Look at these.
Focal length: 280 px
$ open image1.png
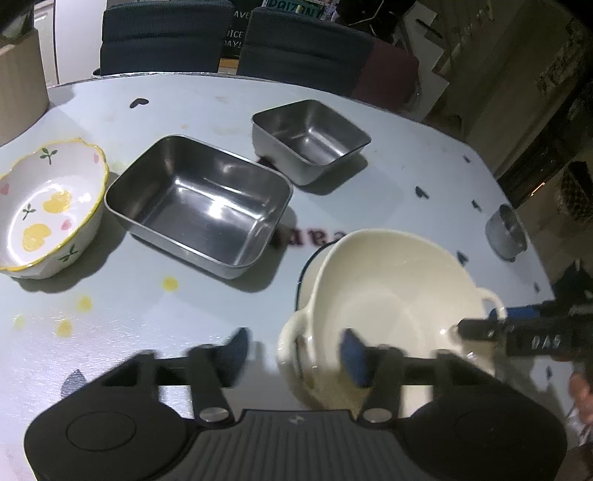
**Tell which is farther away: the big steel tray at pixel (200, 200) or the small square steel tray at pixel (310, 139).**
small square steel tray

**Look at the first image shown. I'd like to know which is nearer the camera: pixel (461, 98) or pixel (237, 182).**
pixel (237, 182)

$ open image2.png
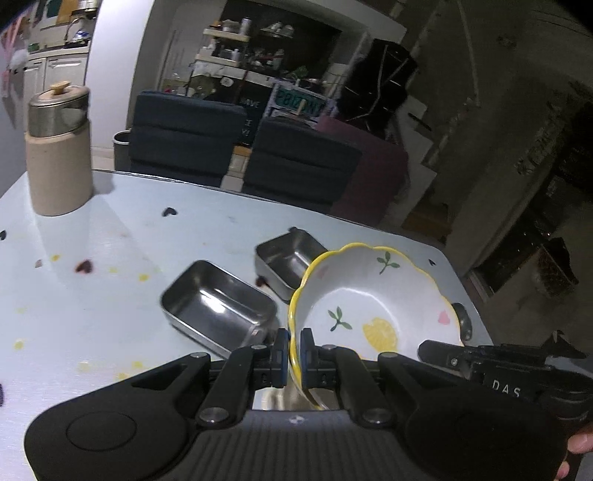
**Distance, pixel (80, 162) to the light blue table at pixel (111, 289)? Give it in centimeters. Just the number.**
24

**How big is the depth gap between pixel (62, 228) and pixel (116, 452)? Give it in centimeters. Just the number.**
31

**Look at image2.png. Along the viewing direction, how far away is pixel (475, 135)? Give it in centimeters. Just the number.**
205

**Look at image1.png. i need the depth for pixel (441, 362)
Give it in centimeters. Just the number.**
8

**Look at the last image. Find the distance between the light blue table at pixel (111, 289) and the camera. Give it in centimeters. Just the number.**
33

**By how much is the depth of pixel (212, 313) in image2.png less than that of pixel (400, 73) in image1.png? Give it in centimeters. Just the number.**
108

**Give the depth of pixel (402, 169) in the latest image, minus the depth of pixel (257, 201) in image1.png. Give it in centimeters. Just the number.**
179

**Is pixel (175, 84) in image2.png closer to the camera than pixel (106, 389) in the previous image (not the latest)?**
No.

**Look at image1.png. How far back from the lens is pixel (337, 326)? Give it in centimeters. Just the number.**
20

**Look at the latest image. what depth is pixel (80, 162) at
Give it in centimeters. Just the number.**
34

